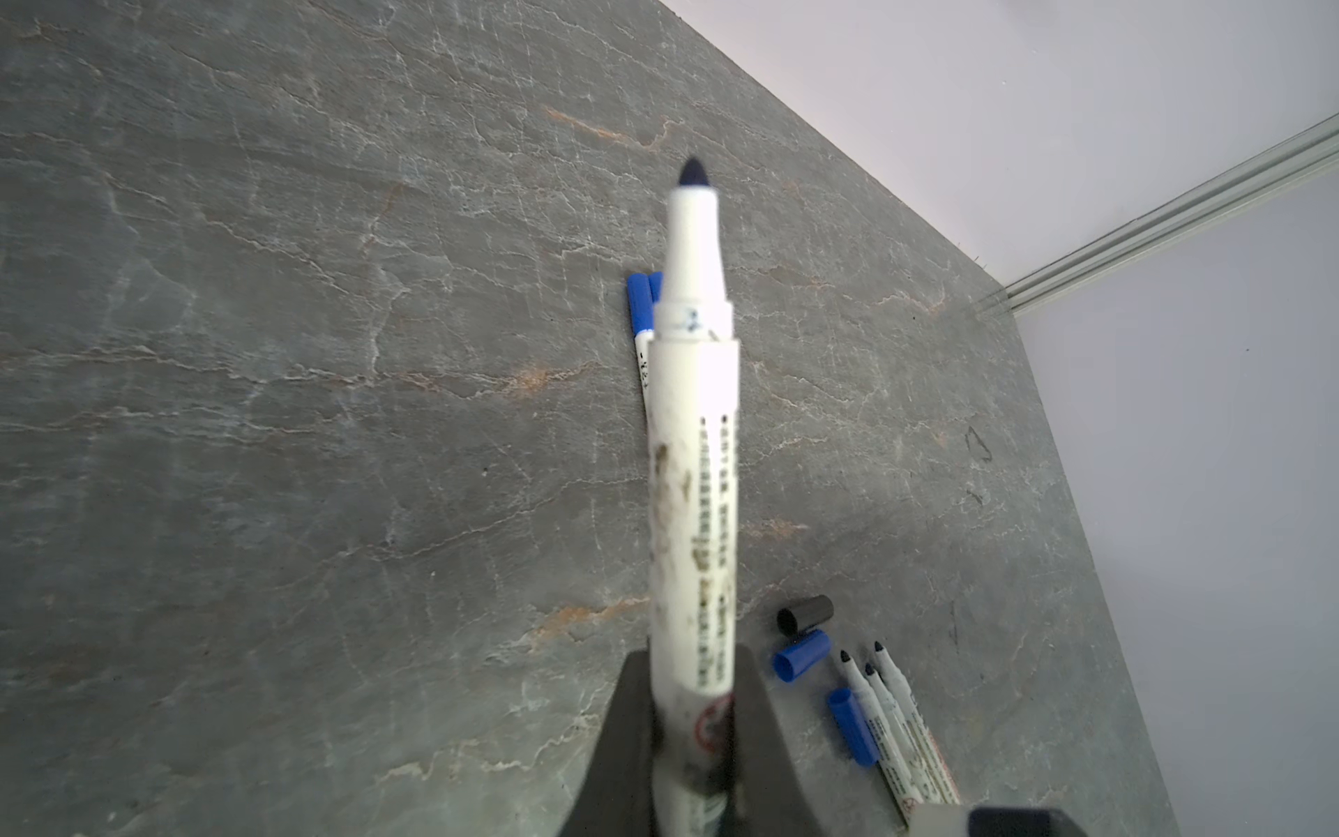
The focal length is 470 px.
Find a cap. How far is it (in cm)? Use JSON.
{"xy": [806, 614], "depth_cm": 25.3}
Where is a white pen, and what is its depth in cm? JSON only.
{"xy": [895, 768], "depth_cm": 25.5}
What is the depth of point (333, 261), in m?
0.187
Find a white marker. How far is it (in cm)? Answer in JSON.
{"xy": [694, 347], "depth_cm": 6.2}
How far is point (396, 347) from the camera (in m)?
0.191
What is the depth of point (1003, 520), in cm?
45.4
